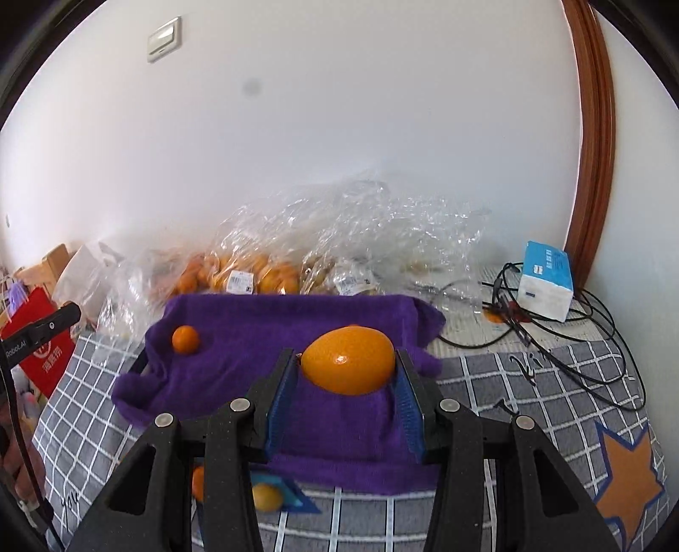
Measure the small orange seen at [186, 339] to the blue-white box seen at [545, 285], straight line. Answer in millimetres. Answer in a sentence. Answer: Taking depth into account, the small orange seen at [186, 339] and the blue-white box seen at [545, 285] are 494 mm apart.
Measure the oval orange fruit seen at [348, 364] to the purple towel seen at [255, 340], straight line. Answer in millimetres. Answer in a sentence. Answer: Taking depth into account, the oval orange fruit seen at [348, 364] and the purple towel seen at [255, 340] are 249 mm apart.
Measure the spot at pixel [149, 189] to the spot at pixel [169, 171], straight line. Answer in millimetres. Answer in a sentence. Answer: Taking depth into account, the spot at pixel [149, 189] and the spot at pixel [169, 171] are 71 mm apart.
